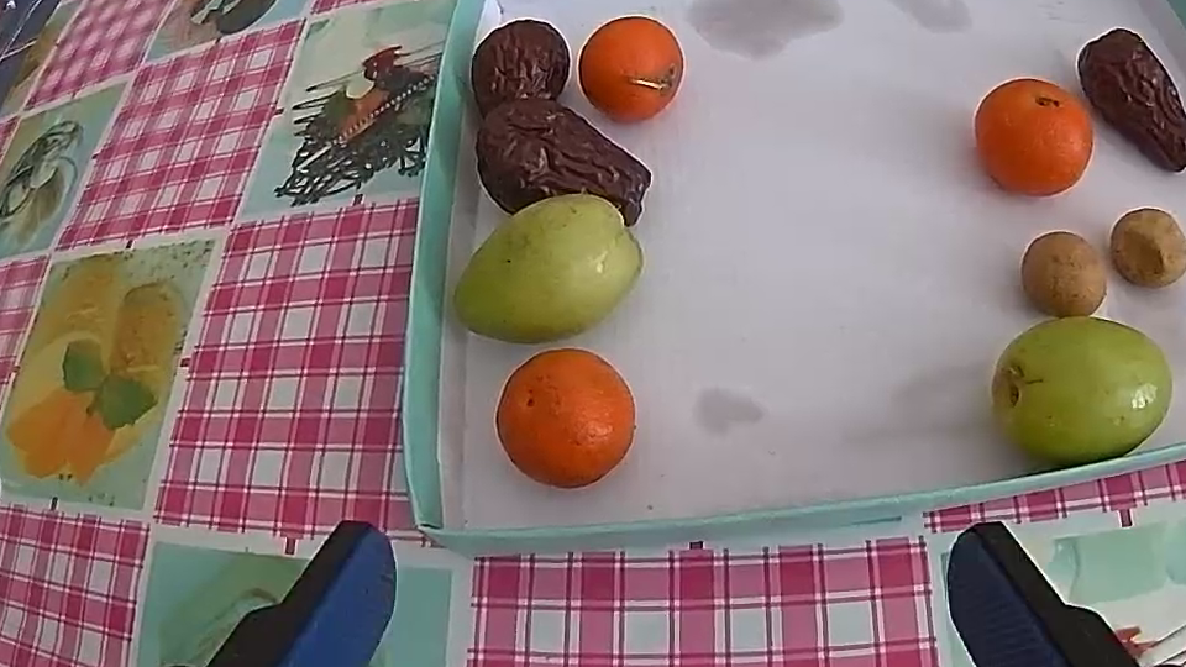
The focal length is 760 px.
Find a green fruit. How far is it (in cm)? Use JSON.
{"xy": [562, 258], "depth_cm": 19.4}
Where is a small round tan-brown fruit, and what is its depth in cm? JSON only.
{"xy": [1064, 274], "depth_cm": 19.1}
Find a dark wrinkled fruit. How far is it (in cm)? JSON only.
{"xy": [1126, 79], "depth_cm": 21.5}
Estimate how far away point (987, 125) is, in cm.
21.6
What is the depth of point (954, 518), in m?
0.188
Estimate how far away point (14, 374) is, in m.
0.247
